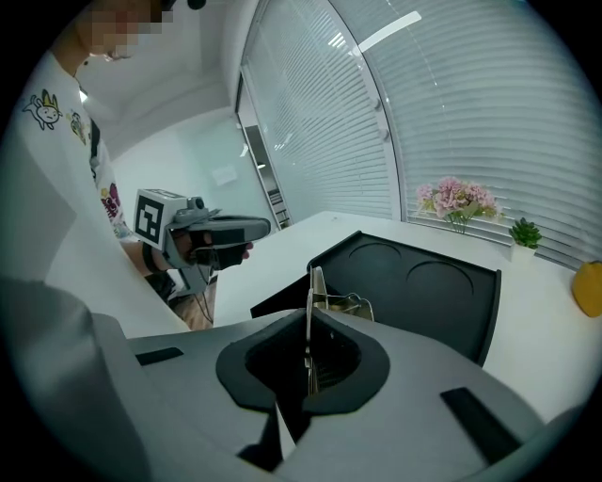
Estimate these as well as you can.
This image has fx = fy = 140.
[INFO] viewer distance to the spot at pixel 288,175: 103.9 cm.
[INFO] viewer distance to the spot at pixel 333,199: 70.3 cm.
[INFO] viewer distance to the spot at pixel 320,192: 78.3 cm.
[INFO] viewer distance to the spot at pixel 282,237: 60.4 cm.
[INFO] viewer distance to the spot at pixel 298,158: 81.3 cm.
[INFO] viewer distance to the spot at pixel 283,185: 121.2 cm.
